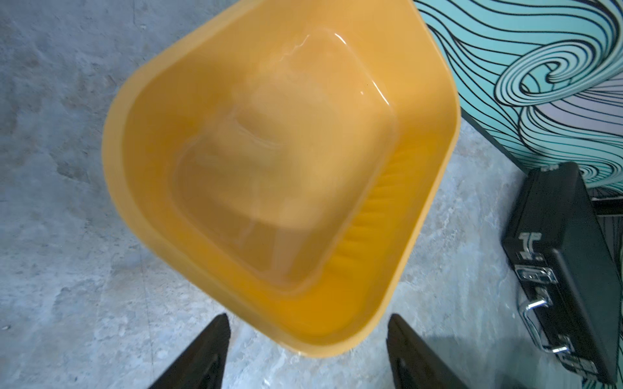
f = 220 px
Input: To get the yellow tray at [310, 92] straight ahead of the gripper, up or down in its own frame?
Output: up
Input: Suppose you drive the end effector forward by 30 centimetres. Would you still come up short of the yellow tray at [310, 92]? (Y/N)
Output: N
